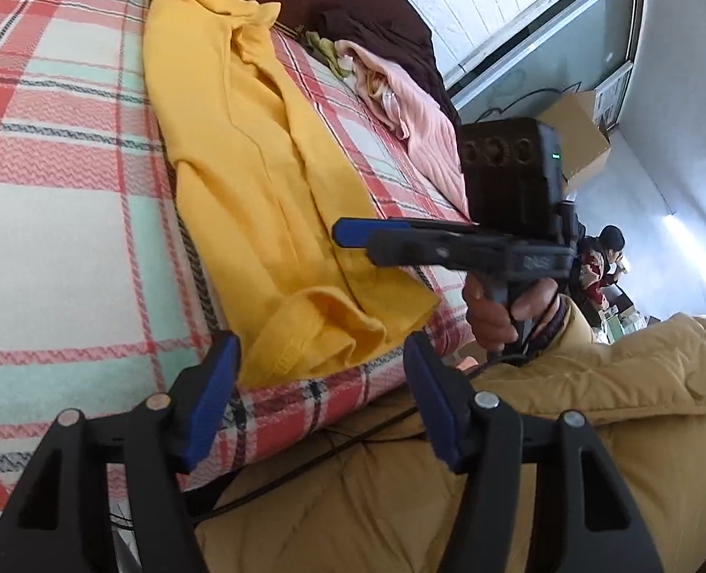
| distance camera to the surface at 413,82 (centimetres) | 59.1 |
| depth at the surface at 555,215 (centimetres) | 18.3 |
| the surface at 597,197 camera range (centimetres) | 195.2 |
